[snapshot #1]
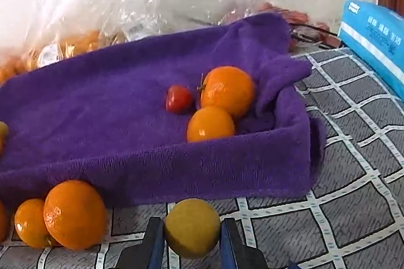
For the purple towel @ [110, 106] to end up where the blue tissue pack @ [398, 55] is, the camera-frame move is 10.6 inches right, 1.8 inches up and 2.8 inches back.
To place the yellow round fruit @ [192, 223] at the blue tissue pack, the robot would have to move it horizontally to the right in the image.
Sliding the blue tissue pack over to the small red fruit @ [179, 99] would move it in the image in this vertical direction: down.
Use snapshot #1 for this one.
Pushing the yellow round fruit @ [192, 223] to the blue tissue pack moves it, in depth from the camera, farther
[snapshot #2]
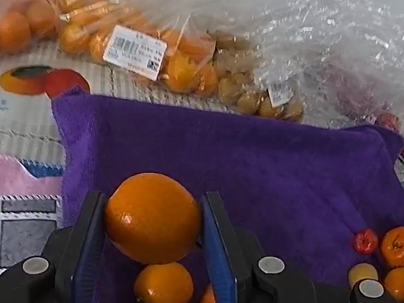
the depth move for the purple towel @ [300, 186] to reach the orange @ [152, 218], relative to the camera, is closer
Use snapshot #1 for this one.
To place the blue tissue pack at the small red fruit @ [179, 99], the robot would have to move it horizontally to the left in the image.
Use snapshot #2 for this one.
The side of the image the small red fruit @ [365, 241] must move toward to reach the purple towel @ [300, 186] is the left.
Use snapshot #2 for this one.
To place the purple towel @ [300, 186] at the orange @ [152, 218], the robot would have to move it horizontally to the left in the image.
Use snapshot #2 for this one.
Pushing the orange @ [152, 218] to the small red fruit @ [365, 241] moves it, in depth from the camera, farther
